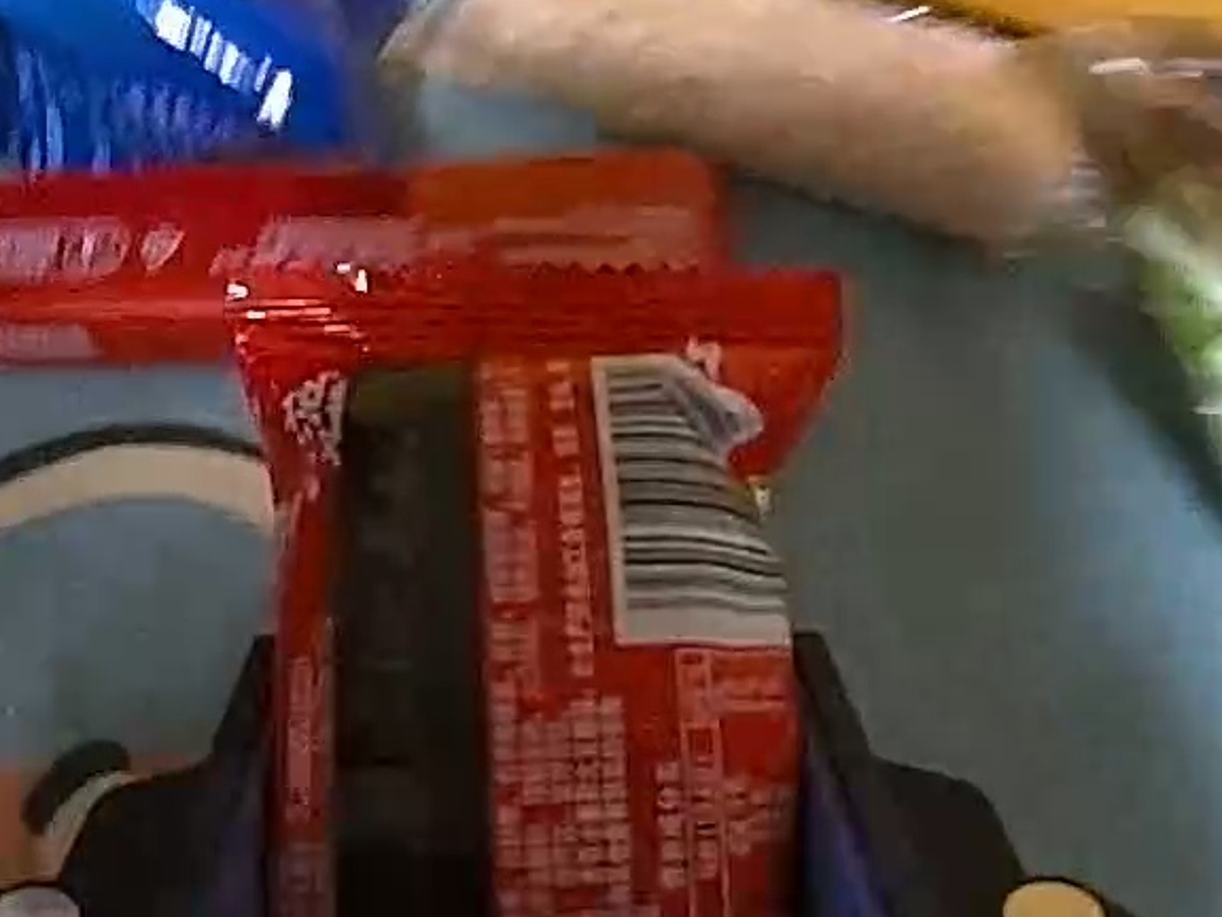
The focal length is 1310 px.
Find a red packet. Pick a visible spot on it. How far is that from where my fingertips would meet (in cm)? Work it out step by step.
Where the fingertips would meet: pixel (558, 704), depth ~ 12.9 cm
Red packet: pixel (533, 777), depth ~ 9.4 cm
Ahead = object depth - fingertip depth = 9.4 - 12.9 = -3.5 cm
Right of the fingertips ~ -0.2 cm
Down from the fingertips ~ -0.4 cm
Straight-line distance = sqrt(ahead**2 + right**2 + down**2) = sqrt((-3.5)**2 + (-0.2)**2 + (-0.4)**2) = 3.5 cm
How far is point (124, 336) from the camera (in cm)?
16.8
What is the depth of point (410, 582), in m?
0.103
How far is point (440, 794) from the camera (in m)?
0.094
